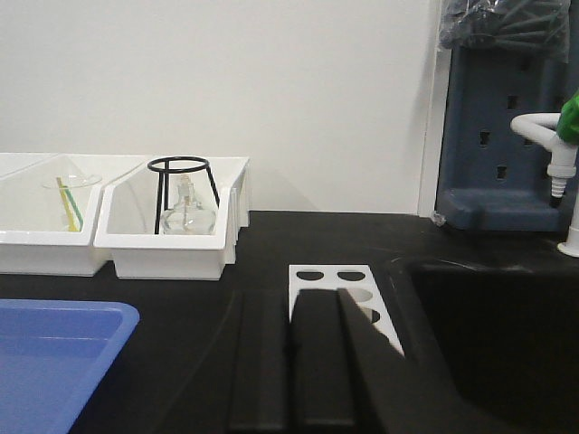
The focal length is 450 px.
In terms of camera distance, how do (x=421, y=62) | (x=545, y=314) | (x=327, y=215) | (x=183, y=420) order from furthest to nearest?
(x=327, y=215) → (x=421, y=62) → (x=545, y=314) → (x=183, y=420)

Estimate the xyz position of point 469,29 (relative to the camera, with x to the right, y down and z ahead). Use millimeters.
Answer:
(240, -237, 610)

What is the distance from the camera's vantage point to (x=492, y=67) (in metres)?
0.69

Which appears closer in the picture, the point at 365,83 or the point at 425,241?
the point at 425,241

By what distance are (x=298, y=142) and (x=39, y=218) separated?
42.0 cm

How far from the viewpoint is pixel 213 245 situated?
521 mm

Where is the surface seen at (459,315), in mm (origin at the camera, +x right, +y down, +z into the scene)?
(224, 149, 603)

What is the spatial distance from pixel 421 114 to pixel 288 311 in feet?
2.30

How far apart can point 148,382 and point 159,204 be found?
0.25m

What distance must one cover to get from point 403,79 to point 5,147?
70.8 cm

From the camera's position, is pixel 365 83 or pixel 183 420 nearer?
pixel 183 420

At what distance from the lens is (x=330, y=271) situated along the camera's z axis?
0.39 meters

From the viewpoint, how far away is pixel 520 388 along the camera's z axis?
24.12 inches

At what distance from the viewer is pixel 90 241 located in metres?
0.54

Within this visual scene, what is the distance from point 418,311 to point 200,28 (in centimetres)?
54.6

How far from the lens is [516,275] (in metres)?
0.59

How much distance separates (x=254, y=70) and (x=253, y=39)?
0.156 ft

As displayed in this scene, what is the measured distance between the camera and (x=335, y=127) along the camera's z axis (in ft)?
2.50

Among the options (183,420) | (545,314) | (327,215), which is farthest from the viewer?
(327,215)

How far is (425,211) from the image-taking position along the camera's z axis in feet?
2.56

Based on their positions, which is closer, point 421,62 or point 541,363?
point 541,363

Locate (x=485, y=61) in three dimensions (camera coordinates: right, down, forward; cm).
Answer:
(29.3, -21.7, 68.3)

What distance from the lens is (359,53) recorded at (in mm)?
723
